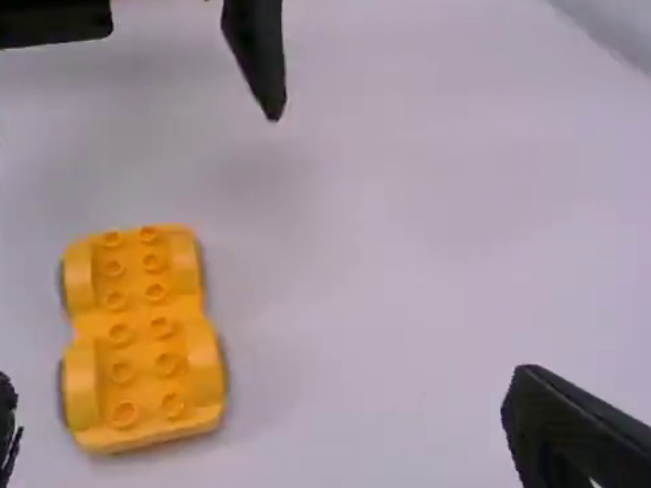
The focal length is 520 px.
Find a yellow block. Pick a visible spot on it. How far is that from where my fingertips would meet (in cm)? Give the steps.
Where the fingertips would meet: pixel (262, 397), depth ≈ 9.5 cm
Yellow block: pixel (141, 376), depth ≈ 19.2 cm
Forward = object depth - fingertip depth = 19.2 - 9.5 = 9.7 cm
Right of the fingertips ≈ -4.4 cm
Down from the fingertips ≈ 2.8 cm
Distance = sqrt(forward^2 + right^2 + down^2) = sqrt(9.7^2 + (-4.4)^2 + 2.8^2) = 11.0 cm
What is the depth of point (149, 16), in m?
0.424
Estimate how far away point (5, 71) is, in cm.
35.8
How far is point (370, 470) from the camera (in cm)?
19.5
